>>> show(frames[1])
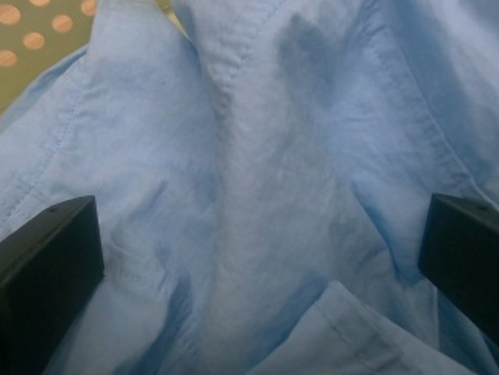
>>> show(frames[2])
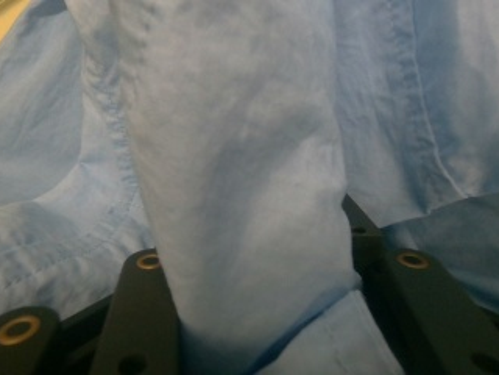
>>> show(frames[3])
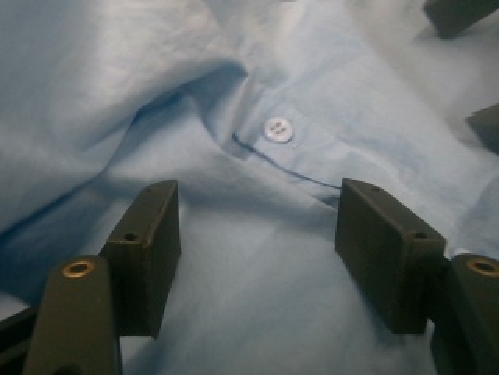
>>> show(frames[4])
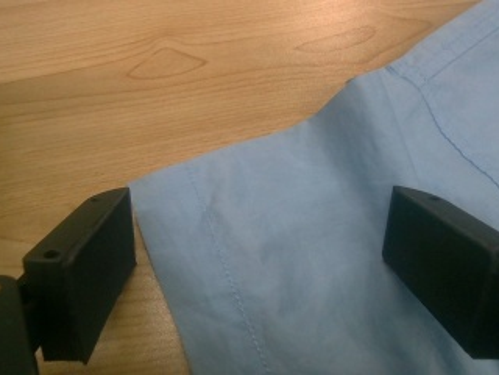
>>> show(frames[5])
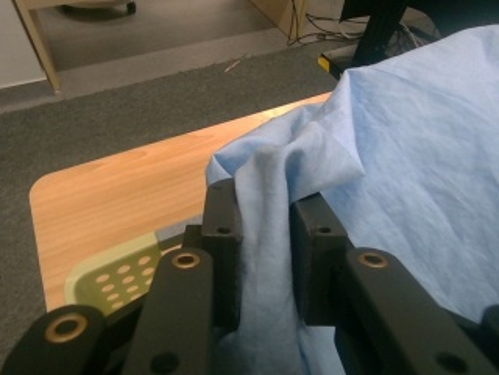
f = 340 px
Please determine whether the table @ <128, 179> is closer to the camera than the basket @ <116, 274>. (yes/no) No.
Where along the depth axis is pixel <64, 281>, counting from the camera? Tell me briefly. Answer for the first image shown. It's about 7.0 centimetres away.
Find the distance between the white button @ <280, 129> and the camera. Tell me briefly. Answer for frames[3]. 12.5 centimetres.
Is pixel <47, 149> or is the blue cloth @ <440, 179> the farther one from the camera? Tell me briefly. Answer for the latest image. pixel <47, 149>
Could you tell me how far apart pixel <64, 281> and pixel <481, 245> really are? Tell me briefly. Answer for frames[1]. Somewhere around 8.8 centimetres.
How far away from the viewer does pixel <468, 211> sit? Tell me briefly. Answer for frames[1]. Close to 7.6 centimetres.
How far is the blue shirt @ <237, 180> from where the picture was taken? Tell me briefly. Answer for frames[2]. Approximately 6.0 centimetres.
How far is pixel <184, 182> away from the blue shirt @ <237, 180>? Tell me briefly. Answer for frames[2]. About 0.9 centimetres apart.
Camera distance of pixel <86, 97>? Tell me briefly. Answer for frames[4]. Approximately 12.4 centimetres.
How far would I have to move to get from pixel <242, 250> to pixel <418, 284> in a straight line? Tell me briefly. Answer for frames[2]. Approximately 3.7 centimetres.
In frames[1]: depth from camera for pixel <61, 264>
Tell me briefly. I'd estimate 6.9 centimetres.
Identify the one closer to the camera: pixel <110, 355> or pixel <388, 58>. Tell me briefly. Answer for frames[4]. Pixel <110, 355> is nearer the lens.
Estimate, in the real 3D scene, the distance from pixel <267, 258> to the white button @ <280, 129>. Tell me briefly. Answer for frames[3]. Roughly 4.7 centimetres in a straight line.
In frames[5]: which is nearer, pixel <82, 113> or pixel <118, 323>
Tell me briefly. Going with pixel <118, 323>.
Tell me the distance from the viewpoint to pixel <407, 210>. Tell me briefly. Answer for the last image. That's 11.9 centimetres.
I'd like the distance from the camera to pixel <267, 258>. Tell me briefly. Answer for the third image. Depth: 10.7 centimetres.
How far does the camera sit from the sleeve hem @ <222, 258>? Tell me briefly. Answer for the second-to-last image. Around 8.9 centimetres.
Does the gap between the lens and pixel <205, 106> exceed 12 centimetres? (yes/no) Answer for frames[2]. No.
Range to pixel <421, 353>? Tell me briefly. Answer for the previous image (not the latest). 8.2 centimetres or so.
